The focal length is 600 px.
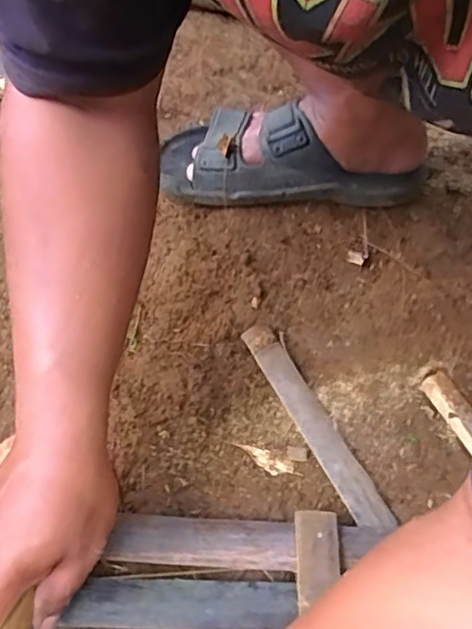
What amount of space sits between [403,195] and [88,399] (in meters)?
0.418

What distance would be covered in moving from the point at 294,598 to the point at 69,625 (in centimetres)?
14.9

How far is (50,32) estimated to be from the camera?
1.000 ft

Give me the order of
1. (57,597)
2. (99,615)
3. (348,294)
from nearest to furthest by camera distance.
1. (57,597)
2. (99,615)
3. (348,294)

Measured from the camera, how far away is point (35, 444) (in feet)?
1.161

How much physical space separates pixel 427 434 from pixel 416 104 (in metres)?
0.285

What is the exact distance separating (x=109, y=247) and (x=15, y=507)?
16.1cm

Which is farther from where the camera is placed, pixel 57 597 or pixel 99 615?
pixel 99 615

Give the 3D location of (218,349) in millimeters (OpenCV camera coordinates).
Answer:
(-16, 32, 540)

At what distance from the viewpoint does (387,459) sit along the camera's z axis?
480mm

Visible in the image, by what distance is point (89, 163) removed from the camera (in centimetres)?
35.9

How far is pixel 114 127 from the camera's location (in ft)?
1.209

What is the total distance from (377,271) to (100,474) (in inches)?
14.07

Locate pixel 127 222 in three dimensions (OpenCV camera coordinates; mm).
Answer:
(-67, -57, 376)

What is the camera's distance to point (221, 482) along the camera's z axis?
469mm

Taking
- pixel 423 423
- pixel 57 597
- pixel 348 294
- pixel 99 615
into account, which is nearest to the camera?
pixel 57 597

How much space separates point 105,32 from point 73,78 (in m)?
0.034

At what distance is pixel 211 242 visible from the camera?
0.613 meters

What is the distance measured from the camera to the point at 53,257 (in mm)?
356

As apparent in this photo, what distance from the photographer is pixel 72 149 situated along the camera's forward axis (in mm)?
354

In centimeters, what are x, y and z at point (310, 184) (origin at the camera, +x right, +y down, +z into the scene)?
(7.5, -13.1, 61.8)

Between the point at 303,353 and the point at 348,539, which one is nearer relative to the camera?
the point at 348,539

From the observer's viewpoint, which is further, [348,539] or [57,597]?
[348,539]
